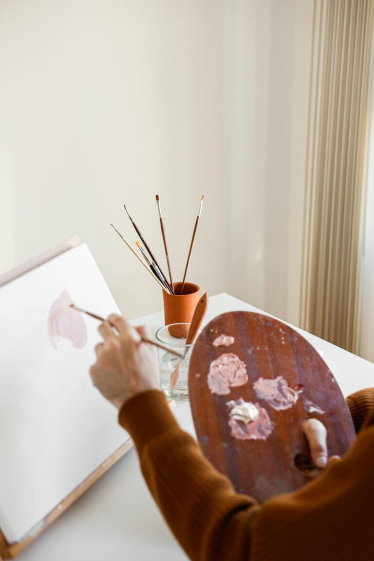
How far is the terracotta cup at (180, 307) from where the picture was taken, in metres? 1.54
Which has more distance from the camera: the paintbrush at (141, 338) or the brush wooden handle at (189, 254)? brush wooden handle
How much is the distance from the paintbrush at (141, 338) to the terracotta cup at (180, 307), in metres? 0.44
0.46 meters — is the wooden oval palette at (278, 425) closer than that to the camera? no
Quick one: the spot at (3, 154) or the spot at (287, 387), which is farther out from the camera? spot at (3, 154)
